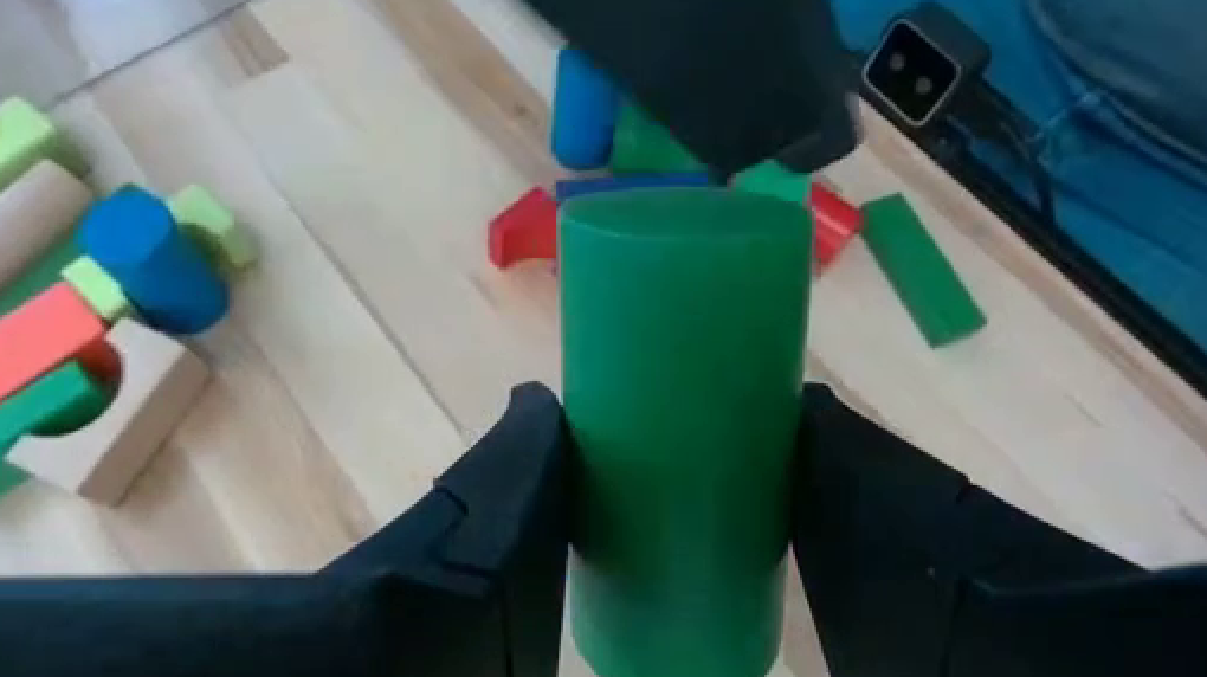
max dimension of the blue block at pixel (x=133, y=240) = 63 mm.
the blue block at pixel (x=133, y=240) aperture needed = 30 mm.
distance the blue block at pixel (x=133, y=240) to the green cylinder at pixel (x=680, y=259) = 256 mm.
